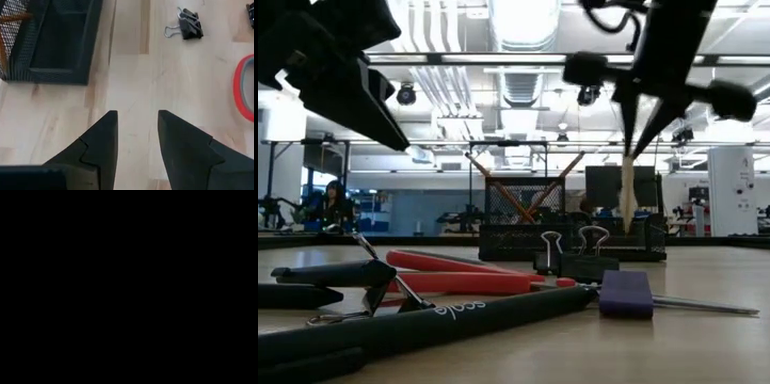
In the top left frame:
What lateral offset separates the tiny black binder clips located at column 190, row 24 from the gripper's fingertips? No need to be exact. 3 inches right
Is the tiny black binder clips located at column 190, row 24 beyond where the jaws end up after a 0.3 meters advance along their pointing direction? No
